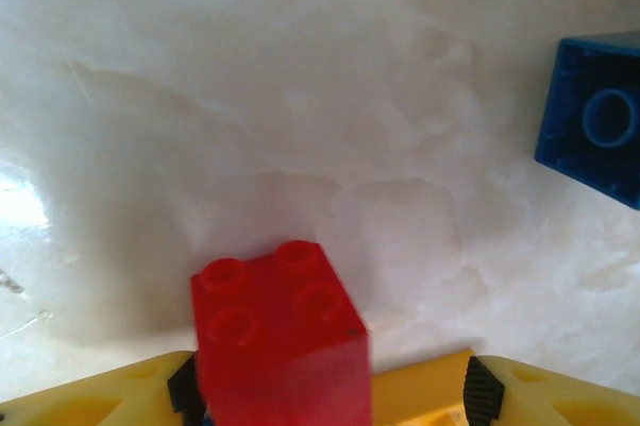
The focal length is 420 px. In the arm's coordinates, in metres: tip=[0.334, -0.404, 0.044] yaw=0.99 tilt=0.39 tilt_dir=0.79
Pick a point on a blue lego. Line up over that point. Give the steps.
Blue lego: pixel (610, 128)
Going straight down, the gripper lands at: (336, 373)
Offset right in the picture ≈ 0.069 m
Offset up in the picture ≈ 0.048 m
Picture right, in the arm's axes = (cos(yaw), sin(yaw)) = (cos(0.99), sin(0.99)) = (0.549, 0.836)
Picture up, in the arm's axes = (-sin(yaw), cos(yaw)) = (-0.836, 0.549)
Move = offset right × picture right + offset up × picture up = 0.069 × (0.549, 0.836) + 0.048 × (-0.836, 0.549) = (-0.002, 0.084) m
Target = tip + move = (0.334, -0.404) + (-0.002, 0.084) = (0.332, -0.320) m
Length of the move = √((-0.002)² + 0.084²) = 0.084 m
Lined up before moving (within 0.02 m)? 0.084 ≥ 0.02, so no
